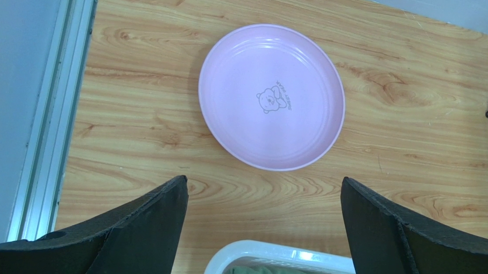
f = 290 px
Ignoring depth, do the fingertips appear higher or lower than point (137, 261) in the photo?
higher

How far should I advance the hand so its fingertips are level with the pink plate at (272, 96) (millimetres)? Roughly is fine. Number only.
226

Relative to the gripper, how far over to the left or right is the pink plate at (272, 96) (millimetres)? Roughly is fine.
right by 8

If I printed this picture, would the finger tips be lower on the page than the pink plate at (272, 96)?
yes

